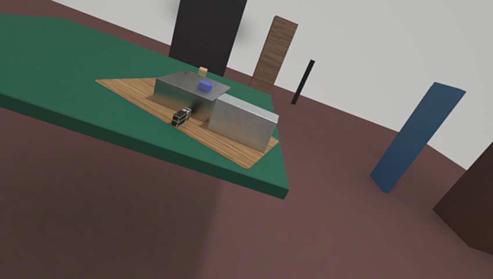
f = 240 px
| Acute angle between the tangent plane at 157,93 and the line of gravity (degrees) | 0° |
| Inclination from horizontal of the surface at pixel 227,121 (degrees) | 90° |
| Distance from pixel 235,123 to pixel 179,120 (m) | 0.12 metres |
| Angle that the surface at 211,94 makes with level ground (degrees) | 0° |
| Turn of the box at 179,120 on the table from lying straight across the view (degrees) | 78° |
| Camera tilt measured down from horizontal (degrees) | 24° |
